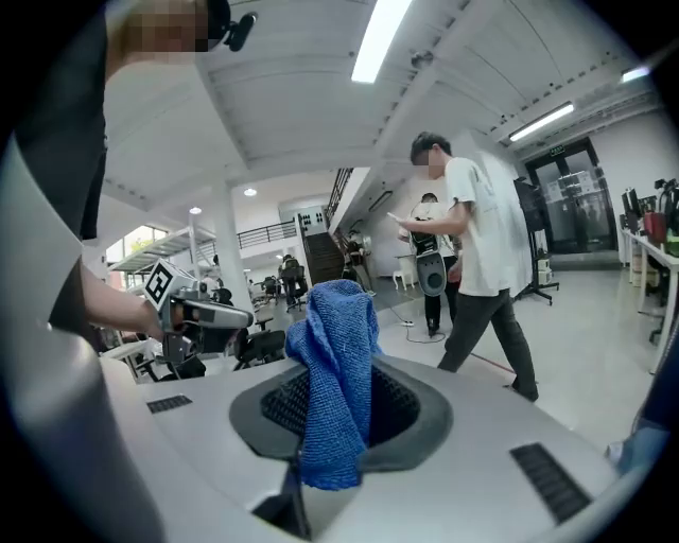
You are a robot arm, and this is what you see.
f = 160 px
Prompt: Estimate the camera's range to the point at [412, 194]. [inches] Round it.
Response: roughly 141 in

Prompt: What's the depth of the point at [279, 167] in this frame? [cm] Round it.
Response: roughly 202 cm

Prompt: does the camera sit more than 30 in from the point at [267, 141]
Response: yes

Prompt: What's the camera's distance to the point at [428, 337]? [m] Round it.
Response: roughly 1.84 m

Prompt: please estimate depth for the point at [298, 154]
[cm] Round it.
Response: roughly 207 cm

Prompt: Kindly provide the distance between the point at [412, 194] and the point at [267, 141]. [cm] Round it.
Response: roughly 334 cm

